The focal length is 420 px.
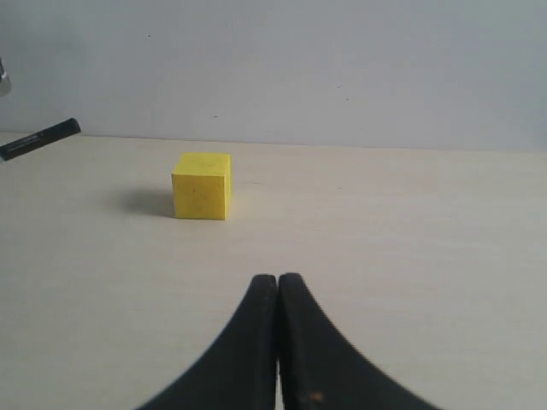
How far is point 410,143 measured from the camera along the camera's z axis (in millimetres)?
606

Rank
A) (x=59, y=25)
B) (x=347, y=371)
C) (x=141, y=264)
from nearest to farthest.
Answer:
(x=347, y=371), (x=141, y=264), (x=59, y=25)

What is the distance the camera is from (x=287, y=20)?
52.9 cm

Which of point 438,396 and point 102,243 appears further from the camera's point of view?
point 102,243

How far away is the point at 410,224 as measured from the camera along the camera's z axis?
44.6 centimetres

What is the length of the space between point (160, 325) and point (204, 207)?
0.466 ft

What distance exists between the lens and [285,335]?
0.093 m

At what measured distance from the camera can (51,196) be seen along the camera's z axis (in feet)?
1.557

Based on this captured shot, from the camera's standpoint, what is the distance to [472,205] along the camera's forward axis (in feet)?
1.584

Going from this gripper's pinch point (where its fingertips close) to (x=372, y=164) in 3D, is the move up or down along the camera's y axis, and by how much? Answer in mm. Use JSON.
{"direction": "up", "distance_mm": 65}

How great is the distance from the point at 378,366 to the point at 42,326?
0.247 meters

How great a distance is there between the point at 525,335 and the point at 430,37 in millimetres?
364

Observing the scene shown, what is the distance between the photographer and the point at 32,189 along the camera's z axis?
0.486 metres

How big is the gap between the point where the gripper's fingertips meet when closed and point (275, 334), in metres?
0.024

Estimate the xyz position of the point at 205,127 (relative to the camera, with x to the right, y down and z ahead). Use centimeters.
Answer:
(-9.7, -8.8, 61.0)

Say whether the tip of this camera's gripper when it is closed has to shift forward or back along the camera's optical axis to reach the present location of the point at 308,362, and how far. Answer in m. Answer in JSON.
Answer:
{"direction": "back", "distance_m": 0.047}

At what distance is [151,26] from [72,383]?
428 millimetres

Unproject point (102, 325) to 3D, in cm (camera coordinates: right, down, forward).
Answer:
(-12.8, 10.3, 32.0)

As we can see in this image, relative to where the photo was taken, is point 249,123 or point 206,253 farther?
point 249,123

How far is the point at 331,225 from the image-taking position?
439 millimetres

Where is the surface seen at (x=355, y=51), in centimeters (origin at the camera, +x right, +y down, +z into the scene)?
(10.7, -17.5, 54.3)

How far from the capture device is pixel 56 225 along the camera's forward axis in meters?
0.427

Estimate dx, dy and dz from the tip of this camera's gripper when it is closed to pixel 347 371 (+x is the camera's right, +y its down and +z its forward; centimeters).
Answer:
(1.1, -0.3, -4.9)

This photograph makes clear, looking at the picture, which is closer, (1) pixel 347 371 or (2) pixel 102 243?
(1) pixel 347 371

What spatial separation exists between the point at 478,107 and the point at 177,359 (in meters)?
0.497

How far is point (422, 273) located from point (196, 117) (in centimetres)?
37.5

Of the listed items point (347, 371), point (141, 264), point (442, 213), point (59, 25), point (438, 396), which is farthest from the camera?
point (59, 25)
